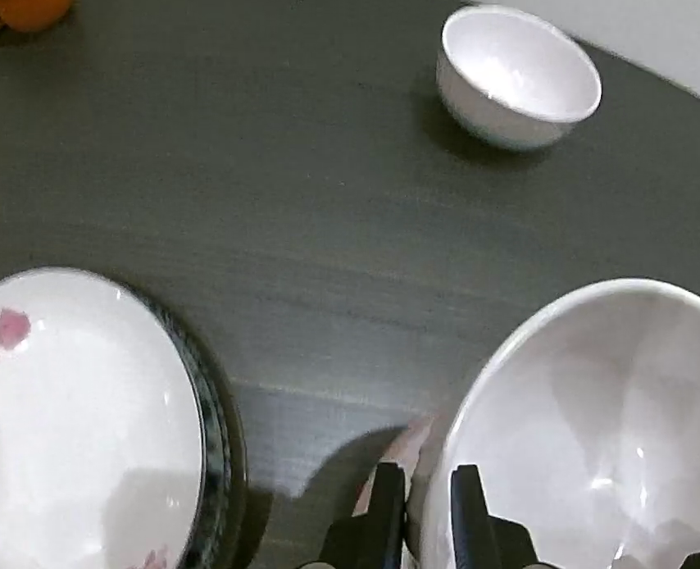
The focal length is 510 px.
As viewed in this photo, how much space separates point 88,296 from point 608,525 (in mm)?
259

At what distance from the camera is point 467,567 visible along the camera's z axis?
77 millimetres

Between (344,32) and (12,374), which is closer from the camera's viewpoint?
(12,374)

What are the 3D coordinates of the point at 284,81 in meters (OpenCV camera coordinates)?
(-0.048, -0.140, 0.328)

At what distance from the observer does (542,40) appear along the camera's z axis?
32.2 cm

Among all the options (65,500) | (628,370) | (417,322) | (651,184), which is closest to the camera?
(628,370)

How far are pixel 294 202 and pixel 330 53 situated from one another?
137 millimetres

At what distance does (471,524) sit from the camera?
0.289ft

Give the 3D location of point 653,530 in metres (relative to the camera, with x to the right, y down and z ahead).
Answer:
(0.108, 0.087, 0.141)

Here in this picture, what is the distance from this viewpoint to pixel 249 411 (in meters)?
0.237

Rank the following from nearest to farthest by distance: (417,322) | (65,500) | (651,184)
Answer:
(65,500), (417,322), (651,184)

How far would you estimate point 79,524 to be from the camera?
20.0 cm

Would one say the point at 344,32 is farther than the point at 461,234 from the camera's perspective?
Yes

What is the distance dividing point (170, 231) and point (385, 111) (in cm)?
16.1

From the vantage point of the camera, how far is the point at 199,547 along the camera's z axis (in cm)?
19.4

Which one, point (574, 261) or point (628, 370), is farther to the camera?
point (574, 261)

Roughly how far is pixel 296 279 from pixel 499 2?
33.5cm

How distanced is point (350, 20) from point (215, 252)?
0.747ft

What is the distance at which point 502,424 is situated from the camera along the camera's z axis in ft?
0.482

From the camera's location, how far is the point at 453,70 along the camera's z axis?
287 millimetres

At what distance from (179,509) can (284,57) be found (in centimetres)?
29.7

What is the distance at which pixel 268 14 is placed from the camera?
358mm

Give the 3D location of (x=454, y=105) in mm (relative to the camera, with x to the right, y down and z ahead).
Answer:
(64, -117, 308)
